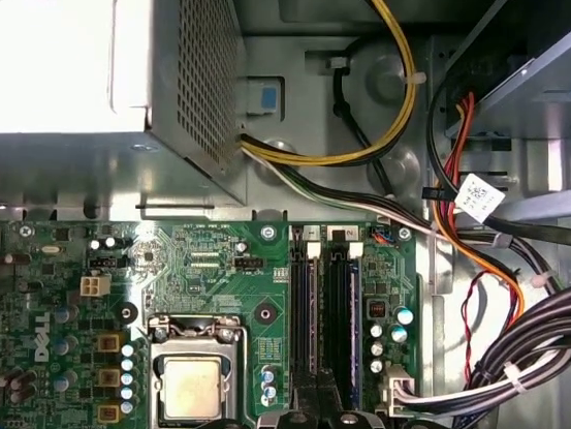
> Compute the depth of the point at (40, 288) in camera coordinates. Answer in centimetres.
21.9
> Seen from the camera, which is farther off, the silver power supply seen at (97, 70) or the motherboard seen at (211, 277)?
motherboard
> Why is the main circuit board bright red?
It's actually green, not red.
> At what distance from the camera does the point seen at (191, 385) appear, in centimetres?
20.8
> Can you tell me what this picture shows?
It shows the inside of an open desktop computer, with a circuit board, a metal box, bundles of wires and a dark gripper at the bottom edge.
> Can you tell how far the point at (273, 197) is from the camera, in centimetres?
23.1
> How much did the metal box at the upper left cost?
The photo can't tell me its price.
